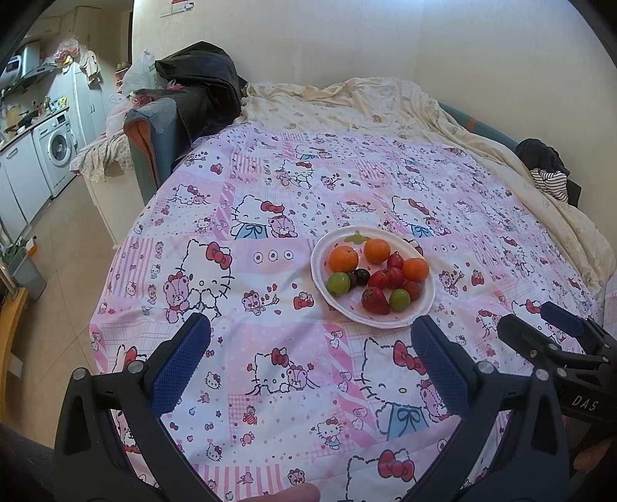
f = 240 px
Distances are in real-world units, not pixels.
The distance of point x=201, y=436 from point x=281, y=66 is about 174.9 cm.
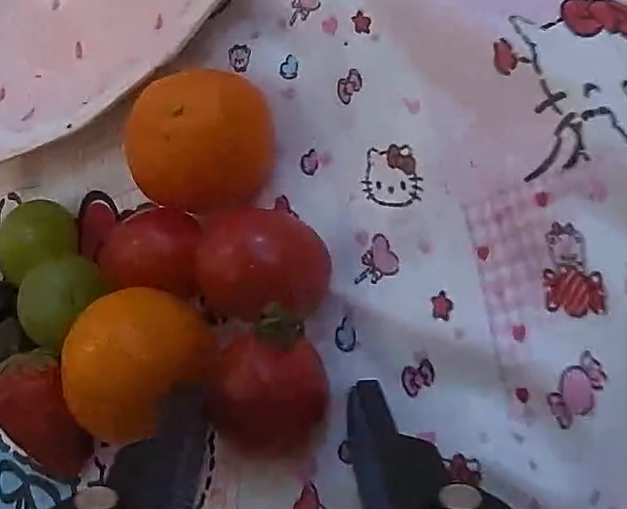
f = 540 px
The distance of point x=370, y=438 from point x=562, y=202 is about 6.9 cm.
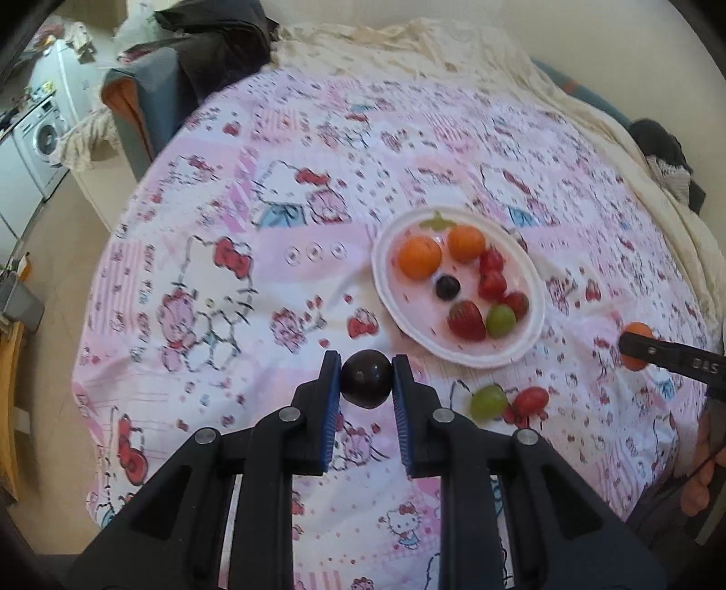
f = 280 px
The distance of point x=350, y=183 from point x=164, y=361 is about 28.9 cm.
